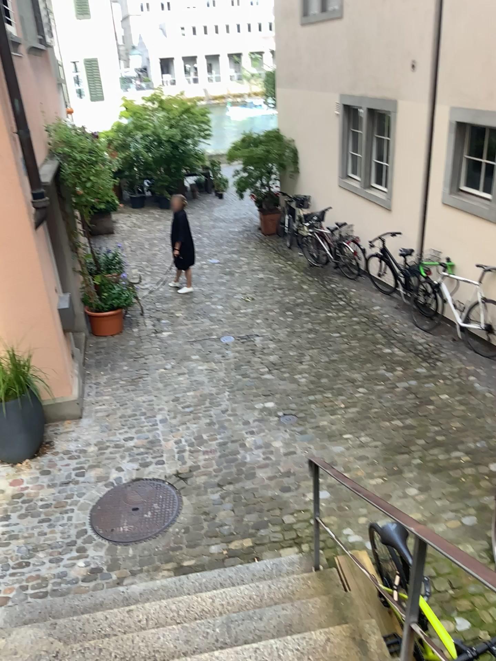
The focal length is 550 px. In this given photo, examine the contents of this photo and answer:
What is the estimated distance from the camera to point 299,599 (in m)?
3.16

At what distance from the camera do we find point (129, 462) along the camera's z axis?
191 inches

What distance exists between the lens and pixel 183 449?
493cm

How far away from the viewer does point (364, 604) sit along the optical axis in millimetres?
3092

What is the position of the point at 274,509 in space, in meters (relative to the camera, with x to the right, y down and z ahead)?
(0.21, 1.45, 4.28)

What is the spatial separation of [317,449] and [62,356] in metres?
2.36

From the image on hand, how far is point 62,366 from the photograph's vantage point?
189 inches

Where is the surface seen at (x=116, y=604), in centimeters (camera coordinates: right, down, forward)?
(-82, 176, 343)

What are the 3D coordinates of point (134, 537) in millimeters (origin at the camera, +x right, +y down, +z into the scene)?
(-845, 1606, 4125)

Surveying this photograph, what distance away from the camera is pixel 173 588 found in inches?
140

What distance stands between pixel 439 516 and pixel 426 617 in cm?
230

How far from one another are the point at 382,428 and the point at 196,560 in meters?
2.07

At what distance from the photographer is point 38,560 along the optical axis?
388 cm

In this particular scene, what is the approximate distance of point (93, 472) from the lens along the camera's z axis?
15.7ft

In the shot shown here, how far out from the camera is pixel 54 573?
376 centimetres

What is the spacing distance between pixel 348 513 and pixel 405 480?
0.56 m
